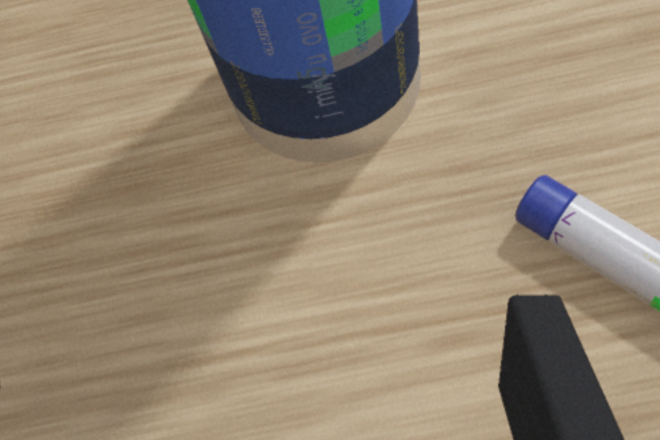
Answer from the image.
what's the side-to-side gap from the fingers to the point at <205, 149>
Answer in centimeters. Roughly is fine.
left by 3
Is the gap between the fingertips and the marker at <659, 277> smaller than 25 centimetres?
Yes.
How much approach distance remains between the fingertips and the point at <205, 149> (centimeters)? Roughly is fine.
15
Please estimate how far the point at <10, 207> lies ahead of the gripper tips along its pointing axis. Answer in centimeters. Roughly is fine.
14
